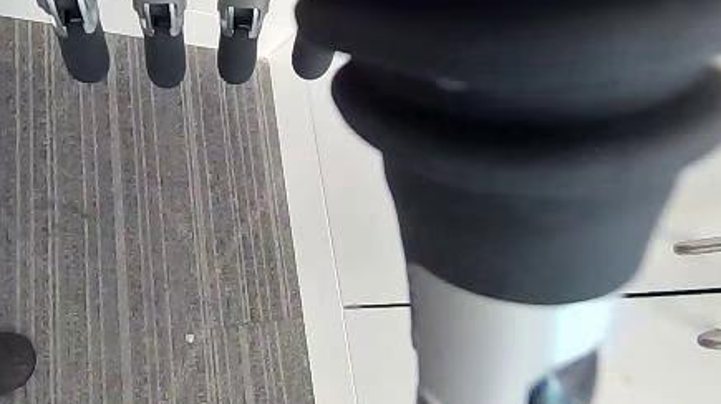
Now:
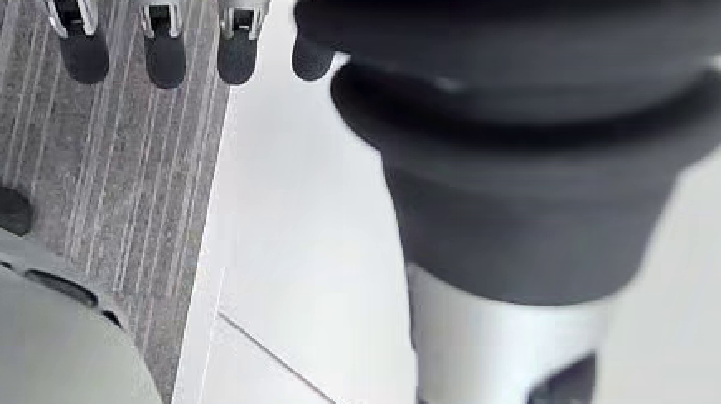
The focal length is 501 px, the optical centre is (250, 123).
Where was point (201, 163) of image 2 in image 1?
[276, 200]
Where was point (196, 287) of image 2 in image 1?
[305, 301]
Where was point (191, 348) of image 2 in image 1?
[320, 352]
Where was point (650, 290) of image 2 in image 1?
hidden
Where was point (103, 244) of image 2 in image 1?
[226, 284]
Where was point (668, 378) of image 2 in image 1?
hidden
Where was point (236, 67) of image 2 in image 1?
on the gripper
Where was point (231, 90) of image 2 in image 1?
[280, 138]
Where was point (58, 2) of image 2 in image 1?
on the gripper
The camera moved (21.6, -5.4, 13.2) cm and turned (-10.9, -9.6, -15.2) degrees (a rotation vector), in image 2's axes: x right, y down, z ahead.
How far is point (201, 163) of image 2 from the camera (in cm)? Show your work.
Same point in image 1: (276, 200)
Lens distortion: small
Without the rotation = (276, 200) rotated by (10.9, 9.6, 15.2) degrees = (351, 121)
Disparity in x = 351 − 201 = 150 px
Pixels from centre = 351 − 250 = 101 px
Depth = (focal length × move right − pixels from centre × move ahead) ÷ disparity = (501 × 21.6 − 101 × 13.2) ÷ 150 = (10821.6 − 1333.2) ÷ 150 = 9488.4 ÷ 150 = 63.3 cm
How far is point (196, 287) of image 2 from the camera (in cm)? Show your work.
Same point in image 1: (305, 301)
Lens distortion: small
Without the rotation = (305, 301) rotated by (10.9, 9.6, 15.2) degrees = (351, 222)
Disparity in x = 351 − 196 = 155 px
Pixels from centre = 351 − 250 = 101 px
Depth = (focal length × move right − pixels from centre × move ahead) ÷ disparity = (501 × 21.6 − 101 × 13.2) ÷ 155 = (10821.6 − 1333.2) ÷ 155 = 9488.4 ÷ 155 = 61.2 cm
